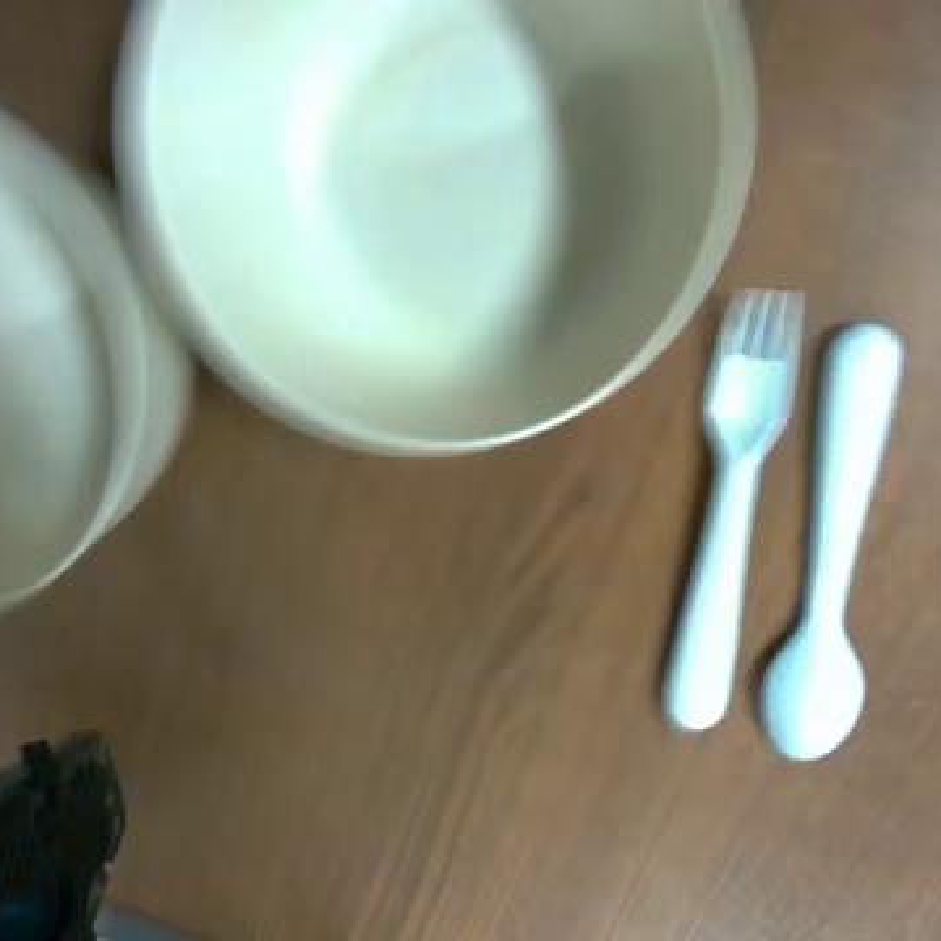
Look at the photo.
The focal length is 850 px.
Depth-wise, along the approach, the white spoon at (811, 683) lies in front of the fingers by 17 centimeters.
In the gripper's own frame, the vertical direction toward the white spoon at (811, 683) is down.
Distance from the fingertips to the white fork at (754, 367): 22 centimeters.
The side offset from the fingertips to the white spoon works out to 10 centimeters to the right.
